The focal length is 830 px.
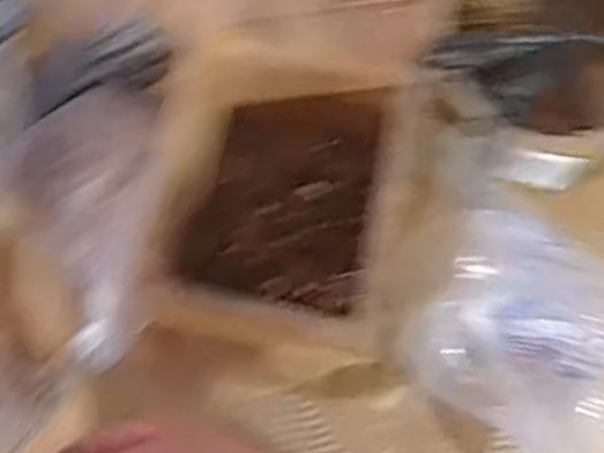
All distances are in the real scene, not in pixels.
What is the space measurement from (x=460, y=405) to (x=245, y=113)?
315 millimetres

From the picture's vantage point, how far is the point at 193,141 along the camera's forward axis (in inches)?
24.65

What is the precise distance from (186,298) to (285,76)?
22.5 cm

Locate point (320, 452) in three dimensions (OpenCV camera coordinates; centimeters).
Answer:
(1.6, 19.4, 72.0)

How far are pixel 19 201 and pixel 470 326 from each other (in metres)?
0.391

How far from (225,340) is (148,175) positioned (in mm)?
180

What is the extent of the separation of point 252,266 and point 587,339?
285 millimetres

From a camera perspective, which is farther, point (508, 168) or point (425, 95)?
point (508, 168)

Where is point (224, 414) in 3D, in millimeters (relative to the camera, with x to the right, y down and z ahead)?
(-67, 162, 725)

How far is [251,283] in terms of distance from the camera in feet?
2.367

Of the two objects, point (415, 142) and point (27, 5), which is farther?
point (27, 5)

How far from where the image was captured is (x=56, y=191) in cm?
67.7

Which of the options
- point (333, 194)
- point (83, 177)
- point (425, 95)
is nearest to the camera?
point (425, 95)

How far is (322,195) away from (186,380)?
20.1cm

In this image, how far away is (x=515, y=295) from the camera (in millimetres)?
638

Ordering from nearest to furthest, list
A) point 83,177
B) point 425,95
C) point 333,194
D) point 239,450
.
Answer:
point 239,450 → point 425,95 → point 83,177 → point 333,194

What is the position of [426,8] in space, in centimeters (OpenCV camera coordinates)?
(10.9, -19.0, 71.7)

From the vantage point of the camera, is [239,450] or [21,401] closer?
[239,450]

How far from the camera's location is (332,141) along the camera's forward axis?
749 mm

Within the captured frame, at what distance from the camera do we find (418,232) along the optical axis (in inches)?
26.62

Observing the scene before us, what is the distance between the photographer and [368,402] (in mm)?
713

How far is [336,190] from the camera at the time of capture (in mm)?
743

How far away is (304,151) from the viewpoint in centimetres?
74.8
